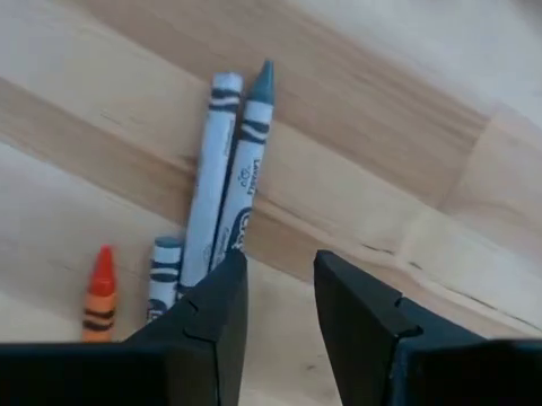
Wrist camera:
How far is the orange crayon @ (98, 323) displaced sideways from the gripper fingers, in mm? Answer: 58 to the left
